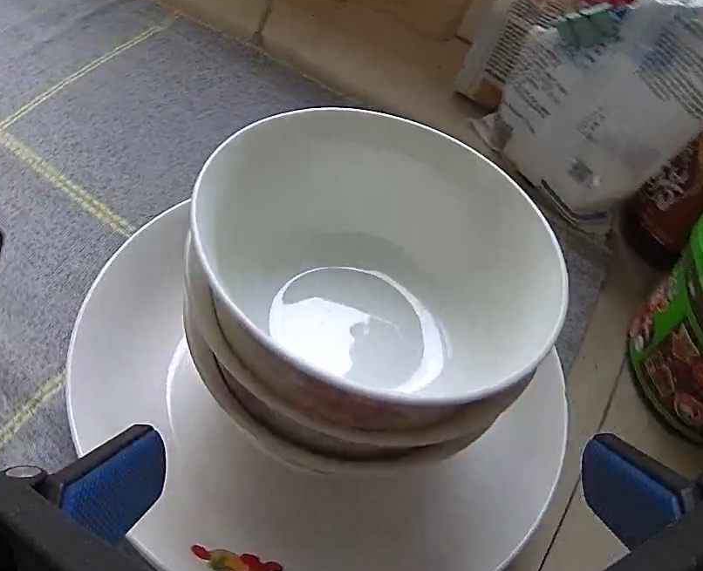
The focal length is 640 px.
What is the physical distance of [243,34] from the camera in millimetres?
414

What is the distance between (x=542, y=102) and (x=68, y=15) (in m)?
0.320

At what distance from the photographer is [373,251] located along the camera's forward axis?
8.79 inches

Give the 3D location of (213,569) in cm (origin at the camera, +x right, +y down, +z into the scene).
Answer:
(-4.4, 9.0, 18.9)

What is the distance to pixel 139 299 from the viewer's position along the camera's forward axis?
0.796ft

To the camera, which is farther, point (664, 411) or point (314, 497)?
point (664, 411)

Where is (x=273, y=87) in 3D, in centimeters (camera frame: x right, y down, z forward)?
(-4.8, -12.1, 38.5)

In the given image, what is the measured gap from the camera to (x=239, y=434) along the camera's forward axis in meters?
0.237

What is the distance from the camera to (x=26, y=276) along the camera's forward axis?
0.274 m

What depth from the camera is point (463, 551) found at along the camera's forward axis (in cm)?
21.1

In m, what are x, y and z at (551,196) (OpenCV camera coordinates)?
(0.113, -0.051, 0.355)

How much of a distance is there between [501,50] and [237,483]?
11.97 inches

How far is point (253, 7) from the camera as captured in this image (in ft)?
1.429

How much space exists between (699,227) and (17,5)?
456 mm

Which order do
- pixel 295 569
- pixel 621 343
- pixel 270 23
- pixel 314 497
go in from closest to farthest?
pixel 295 569 < pixel 314 497 < pixel 621 343 < pixel 270 23

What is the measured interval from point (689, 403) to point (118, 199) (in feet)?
0.976

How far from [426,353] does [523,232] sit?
4.9 centimetres

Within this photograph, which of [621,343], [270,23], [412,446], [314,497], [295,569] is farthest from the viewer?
[270,23]

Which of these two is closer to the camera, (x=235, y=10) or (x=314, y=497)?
(x=314, y=497)

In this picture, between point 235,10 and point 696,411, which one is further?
point 235,10

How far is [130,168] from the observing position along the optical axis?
1.066ft

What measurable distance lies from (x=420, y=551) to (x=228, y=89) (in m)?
0.284

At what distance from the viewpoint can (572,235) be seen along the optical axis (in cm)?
35.7
